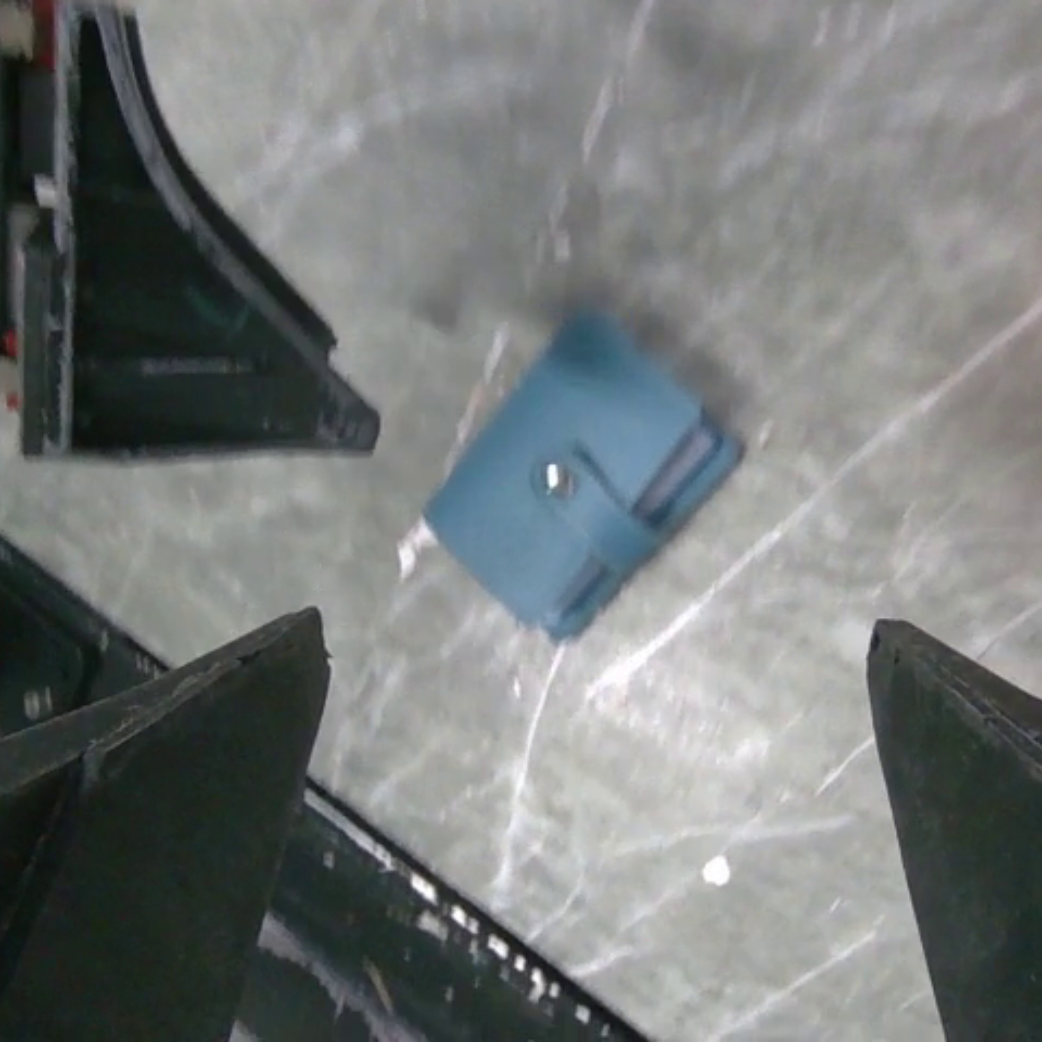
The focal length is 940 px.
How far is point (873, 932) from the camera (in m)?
0.325
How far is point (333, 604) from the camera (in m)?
0.413
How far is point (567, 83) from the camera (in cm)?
36.6
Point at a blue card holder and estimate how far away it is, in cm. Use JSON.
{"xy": [602, 456], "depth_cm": 33.2}
